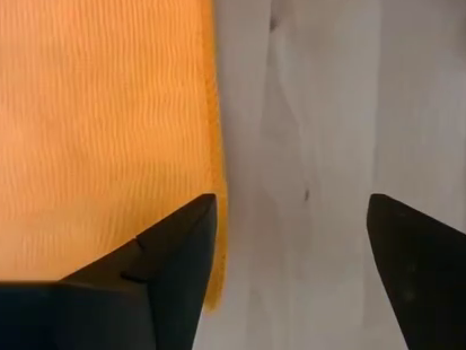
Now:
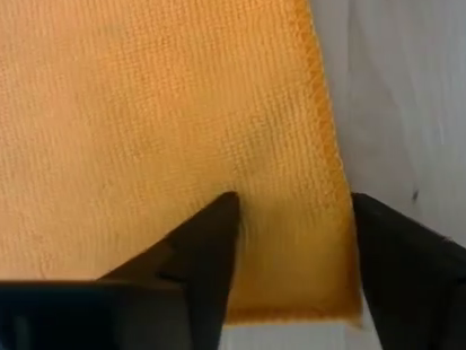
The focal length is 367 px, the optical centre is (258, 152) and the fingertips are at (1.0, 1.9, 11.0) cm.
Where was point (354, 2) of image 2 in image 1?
[272, 48]
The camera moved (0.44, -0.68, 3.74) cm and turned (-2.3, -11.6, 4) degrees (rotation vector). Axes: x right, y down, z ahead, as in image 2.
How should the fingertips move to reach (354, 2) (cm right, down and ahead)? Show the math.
Match in image 1: (272, 48)
Lens distortion: small
Corrected for the turn = (272, 48) rotated by (2.3, 11.6, -4) degrees = (340, 25)
Shift in y = 25 - 2 = 23 px
Pixels from centre = 25 - 152 = -127 px
Depth = (focal length * move down - pixels from centre * move ahead) / shift = (367 * (-0.68) - (-127) * 3.74) / 23 = (-249.56 - (-474.98)) / 23 = 225.42 / 23 = 9.8 cm
Right of the camera = (x - centre x) * depth / focal length = (354 - 258) * 9.8 / 367 = 2.6 cm
Down from the camera = (y - centre y) * depth / focal length = (2 - 152) * 9.8 / 367 = -4.0 cm
From the fingertips = (right, down, depth) - fingertips = (2.6, -4.0, 9.8) - (1.0, 1.9, 11.0) = (1.6, -5.9, -1.2) cm
Between the fingers? no
